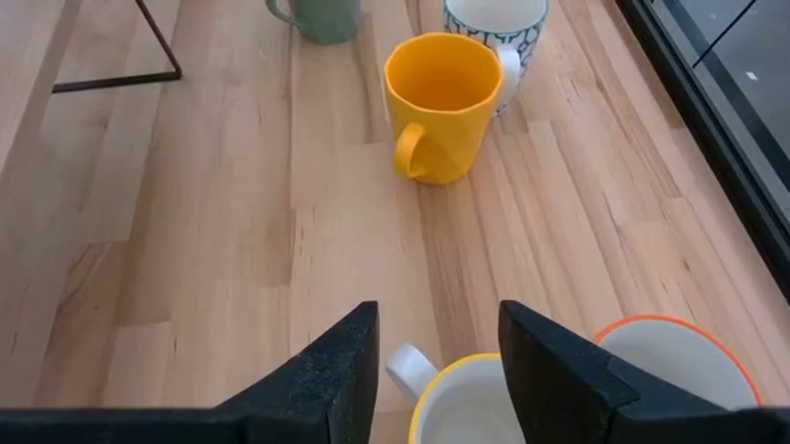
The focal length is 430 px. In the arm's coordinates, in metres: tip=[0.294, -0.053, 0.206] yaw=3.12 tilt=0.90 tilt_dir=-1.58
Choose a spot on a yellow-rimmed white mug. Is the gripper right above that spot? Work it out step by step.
Yellow-rimmed white mug: pixel (466, 439)
Spot straight below the gripper: (432, 402)
Error right in the image ≈ 0.024 m
Error up in the image ≈ -0.007 m
Image right, in the arm's axes = (cos(yaw), sin(yaw)) = (cos(3.12), sin(3.12)) = (-1.000, 0.022)
Image up, in the arm's axes = (-sin(yaw), cos(yaw)) = (-0.022, -1.000)
Move = error right × image right + error up × image up = 0.024 × (-1.000, 0.022) + (-0.007) × (-0.022, -1.000) = (-0.024, 0.008) m
New position = tip + move = (0.294, -0.053) + (-0.024, 0.008) = (0.270, -0.045) m
Distance to move = √((-0.024)² + 0.008²) = 0.025 m
Lined up (within 0.02 m)? 0.025 ≥ 0.02, so no
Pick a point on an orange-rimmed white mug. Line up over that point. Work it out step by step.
Orange-rimmed white mug: pixel (660, 342)
Spot straight below the gripper: (432, 402)
Error right in the image ≈ 0.121 m
Error up in the image ≈ 0.032 m
Image right, in the arm's axes = (cos(yaw), sin(yaw)) = (cos(3.12), sin(3.12)) = (-1.000, 0.022)
Image up, in the arm's axes = (-sin(yaw), cos(yaw)) = (-0.022, -1.000)
Move = error right × image right + error up × image up = 0.121 × (-1.000, 0.022) + 0.032 × (-0.022, -1.000) = (-0.122, -0.029) m
New position = tip + move = (0.294, -0.053) + (-0.122, -0.029) = (0.172, -0.082) m
Distance to move = √((-0.122)² + (-0.029)²) = 0.125 m
Lined up already (within 0.02 m)? 0.125 ≥ 0.02, so no
